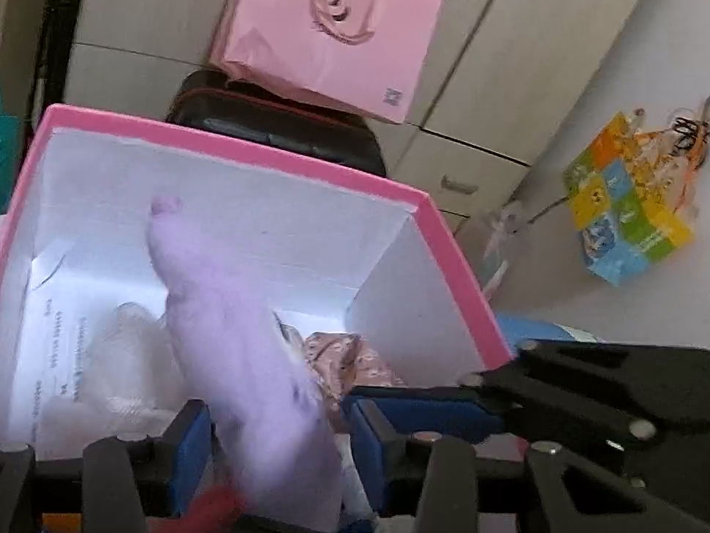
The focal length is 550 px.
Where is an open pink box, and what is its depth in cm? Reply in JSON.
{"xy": [209, 143], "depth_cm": 25.1}
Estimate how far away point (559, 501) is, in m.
0.07
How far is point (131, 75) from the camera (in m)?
0.90
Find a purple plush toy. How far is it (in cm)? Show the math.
Pixel: (263, 397)
Opposite edges: (190, 390), (290, 345)
Size in pixels = √((290 − 190)² + (390 − 345)²) = 110 px
Physical size ≈ 3.0 cm
Depth = focal length × physical size ÷ size in pixels = 550 × 3.0 ÷ 110 = 15.0 cm
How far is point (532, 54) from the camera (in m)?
0.97
